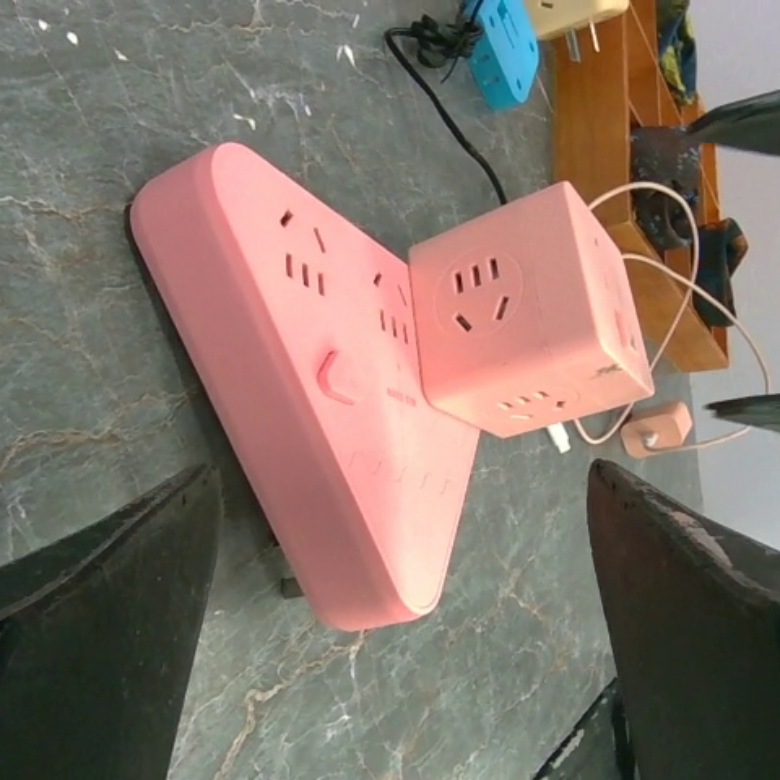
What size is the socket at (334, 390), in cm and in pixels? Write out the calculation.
True size ≈ 13.2 cm
Edges: (218, 146), (436, 602)
Size in pixels = √((436 − 218)² + (602 − 146)²) = 505 px
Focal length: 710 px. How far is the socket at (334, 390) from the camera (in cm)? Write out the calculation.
Depth = focal length × true size / size in pixels = 710 × 13.2 / 505 = 18.6 cm
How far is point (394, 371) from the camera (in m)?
0.211
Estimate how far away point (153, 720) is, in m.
0.109
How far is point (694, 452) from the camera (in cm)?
74.6
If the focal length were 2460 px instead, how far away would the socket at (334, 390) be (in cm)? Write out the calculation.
Depth = focal length × true size / size in pixels = 2460 × 13.2 / 505 = 64.3 cm
